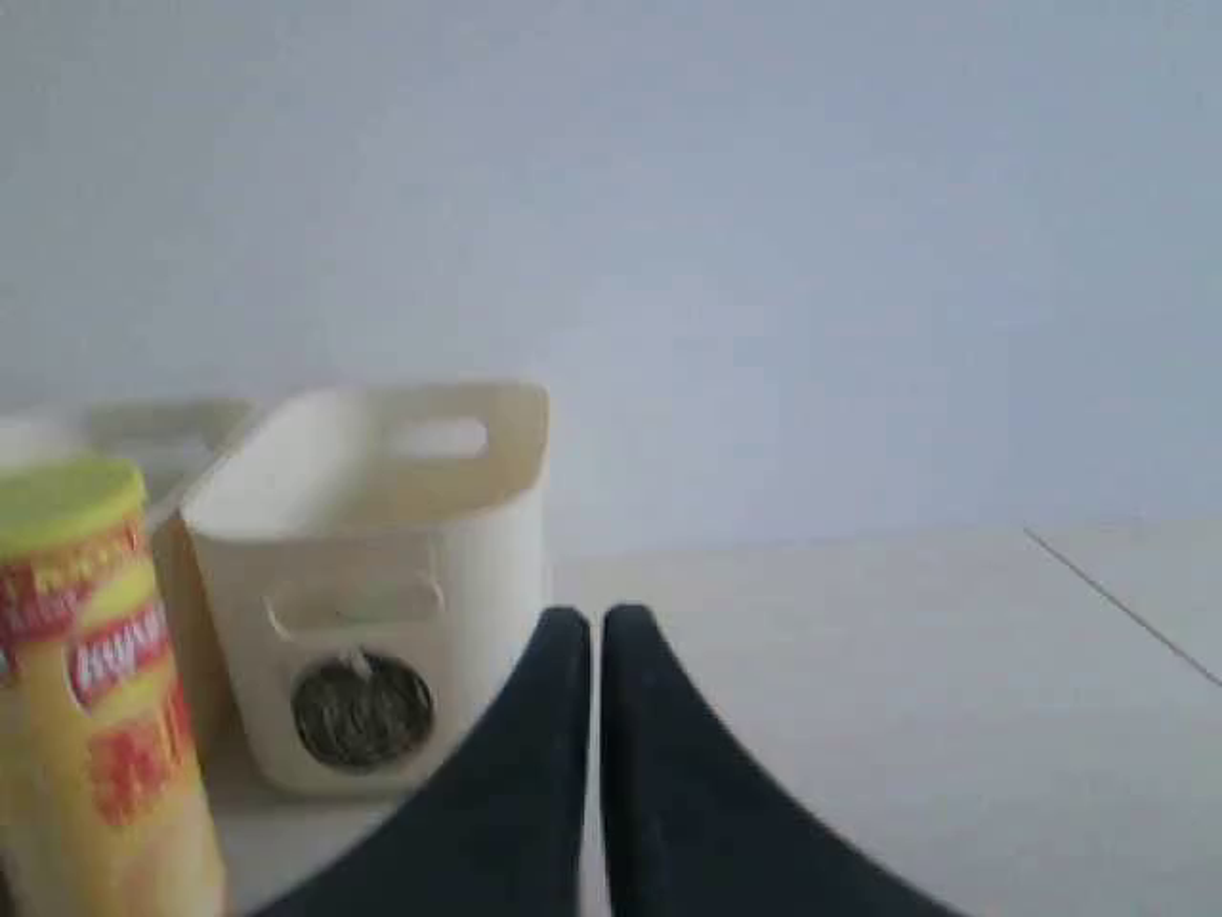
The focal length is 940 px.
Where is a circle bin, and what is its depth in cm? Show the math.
Position in the image: (382, 572)
Opposite edges: (205, 588), (547, 588)
Size in the image = 547 - 205 = 342 px
Actual size ≈ 16.5 cm
Depth = focal length · actual size / size in the image = 940 · 16.5 / 342 = 45.4 cm
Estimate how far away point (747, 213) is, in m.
0.644
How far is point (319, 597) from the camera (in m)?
0.462
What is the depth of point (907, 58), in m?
0.618
